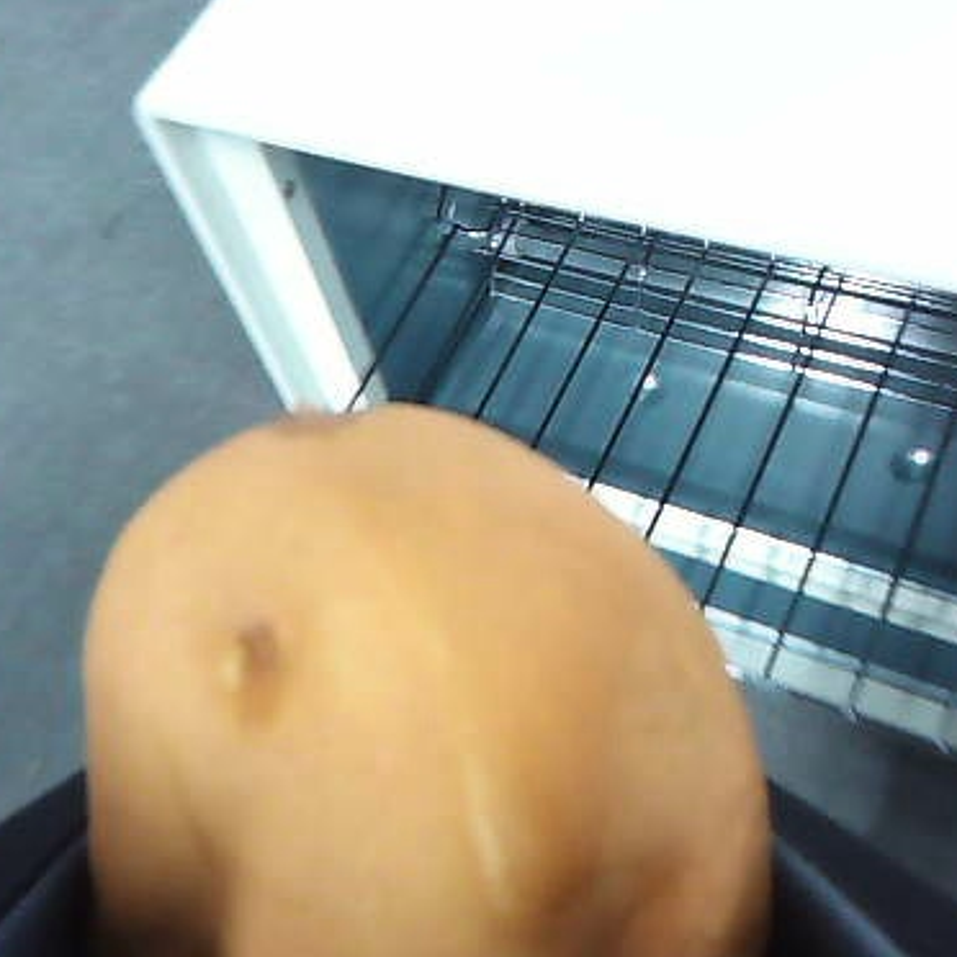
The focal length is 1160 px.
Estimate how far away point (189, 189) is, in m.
0.328
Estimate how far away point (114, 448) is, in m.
0.504
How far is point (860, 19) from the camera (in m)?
0.262
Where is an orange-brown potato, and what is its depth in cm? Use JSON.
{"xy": [430, 791], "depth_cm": 7.5}
